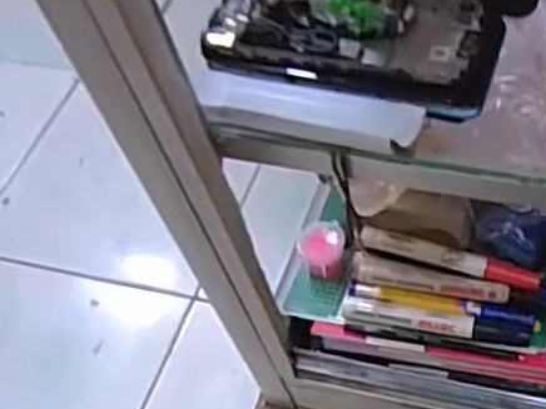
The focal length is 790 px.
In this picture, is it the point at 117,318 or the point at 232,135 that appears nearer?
the point at 232,135

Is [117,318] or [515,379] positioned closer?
[515,379]

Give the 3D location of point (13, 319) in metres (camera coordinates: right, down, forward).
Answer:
(-0.272, 0.124, 0.933)

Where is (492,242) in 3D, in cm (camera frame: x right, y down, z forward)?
(16.6, 2.9, 57.9)

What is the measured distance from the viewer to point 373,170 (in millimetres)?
545

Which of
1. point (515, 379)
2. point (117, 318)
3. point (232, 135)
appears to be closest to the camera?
point (232, 135)

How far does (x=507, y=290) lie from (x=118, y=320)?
0.463 meters

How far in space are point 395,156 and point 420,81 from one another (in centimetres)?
4.2

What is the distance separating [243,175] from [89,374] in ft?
0.889

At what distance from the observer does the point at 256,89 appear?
446 millimetres

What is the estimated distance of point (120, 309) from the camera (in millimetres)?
898

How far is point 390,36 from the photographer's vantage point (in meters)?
0.436

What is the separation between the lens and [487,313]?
576 millimetres

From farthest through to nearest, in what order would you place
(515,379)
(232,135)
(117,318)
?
(117,318) > (515,379) > (232,135)

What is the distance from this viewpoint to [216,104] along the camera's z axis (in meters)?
0.438

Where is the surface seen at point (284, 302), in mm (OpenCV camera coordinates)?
(13, 78, 646)

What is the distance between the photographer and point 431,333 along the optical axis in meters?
0.585

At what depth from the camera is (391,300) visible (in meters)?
0.604

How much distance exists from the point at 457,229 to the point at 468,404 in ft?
0.429

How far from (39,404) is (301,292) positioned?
0.361m

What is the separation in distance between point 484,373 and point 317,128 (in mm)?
262

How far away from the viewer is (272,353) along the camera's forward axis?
1.898 ft
